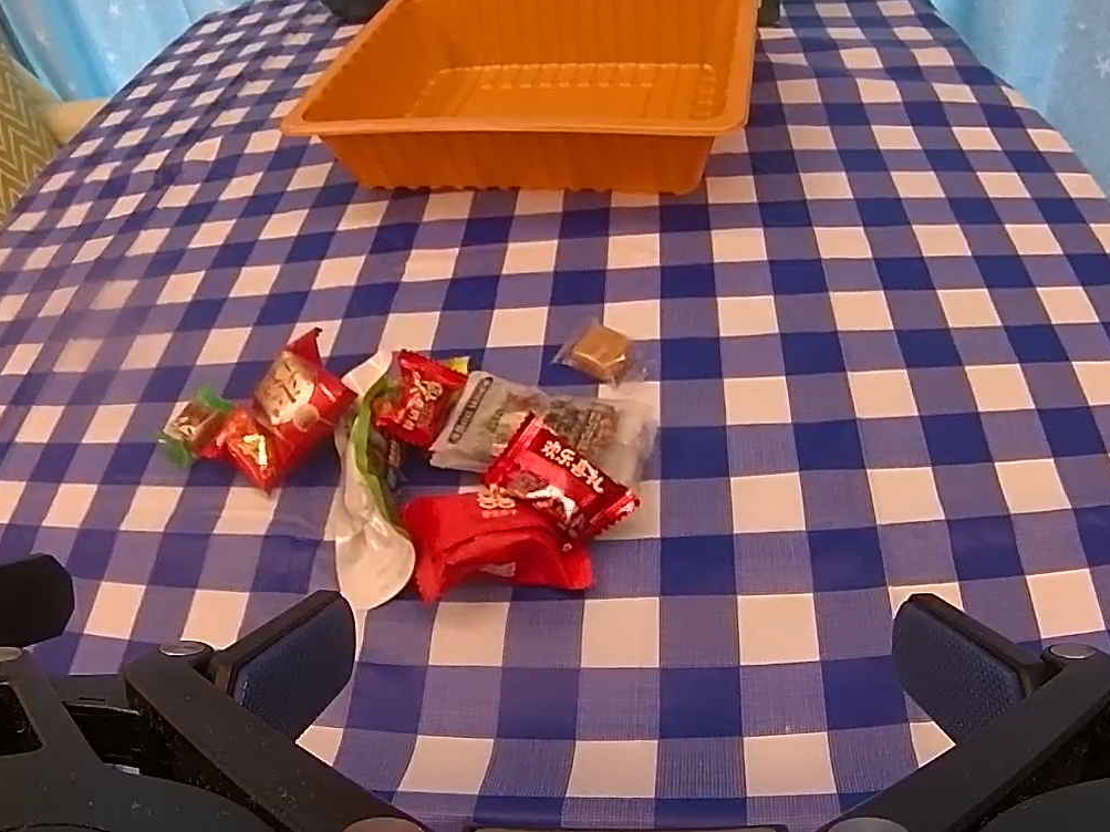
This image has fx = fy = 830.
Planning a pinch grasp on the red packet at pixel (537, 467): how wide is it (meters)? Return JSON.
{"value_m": 0.027}
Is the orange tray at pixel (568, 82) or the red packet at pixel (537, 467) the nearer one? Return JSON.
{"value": "red packet"}
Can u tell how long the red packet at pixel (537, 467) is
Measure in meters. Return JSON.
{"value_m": 0.050}
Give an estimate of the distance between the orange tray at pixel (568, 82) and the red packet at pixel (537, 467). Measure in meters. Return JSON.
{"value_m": 0.365}
